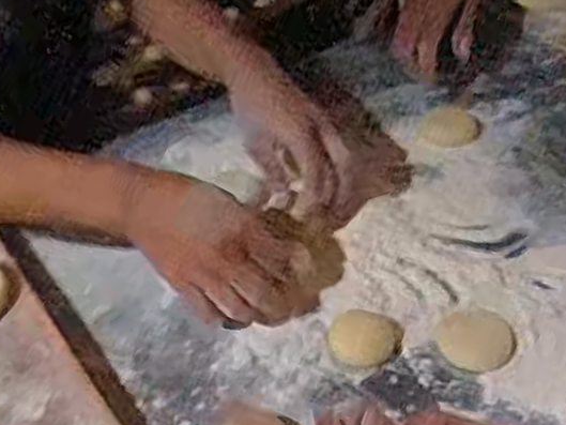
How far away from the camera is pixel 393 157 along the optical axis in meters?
0.786

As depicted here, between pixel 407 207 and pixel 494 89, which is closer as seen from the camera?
pixel 407 207

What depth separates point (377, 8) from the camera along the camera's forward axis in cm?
85.1

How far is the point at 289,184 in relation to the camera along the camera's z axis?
74.9 centimetres

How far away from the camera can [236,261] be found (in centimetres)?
60.9

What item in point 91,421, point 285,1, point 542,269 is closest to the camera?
point 91,421

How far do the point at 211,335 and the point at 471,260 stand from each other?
23.7 centimetres

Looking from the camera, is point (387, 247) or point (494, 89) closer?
point (387, 247)

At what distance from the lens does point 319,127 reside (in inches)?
27.78

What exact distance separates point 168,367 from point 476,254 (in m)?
0.286

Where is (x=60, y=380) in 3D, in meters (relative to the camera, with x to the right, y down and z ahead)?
(-0.162, 0.122, 0.560)

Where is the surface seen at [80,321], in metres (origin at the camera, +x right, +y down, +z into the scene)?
(-0.169, 0.091, 0.645)

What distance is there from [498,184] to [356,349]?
25.3 centimetres

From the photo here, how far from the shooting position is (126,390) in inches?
23.12

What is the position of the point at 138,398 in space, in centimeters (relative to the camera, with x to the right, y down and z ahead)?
(-11.0, 14.1, 58.2)

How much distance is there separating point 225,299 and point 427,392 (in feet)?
0.555

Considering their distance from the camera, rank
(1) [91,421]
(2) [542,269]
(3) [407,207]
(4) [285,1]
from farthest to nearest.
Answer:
(4) [285,1]
(3) [407,207]
(2) [542,269]
(1) [91,421]

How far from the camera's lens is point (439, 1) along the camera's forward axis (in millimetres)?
896

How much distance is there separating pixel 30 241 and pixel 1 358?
150 mm

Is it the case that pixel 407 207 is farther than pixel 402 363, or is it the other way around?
pixel 407 207

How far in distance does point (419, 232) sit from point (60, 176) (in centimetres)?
31.6

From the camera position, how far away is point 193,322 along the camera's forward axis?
62.9 centimetres

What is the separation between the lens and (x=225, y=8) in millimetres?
901
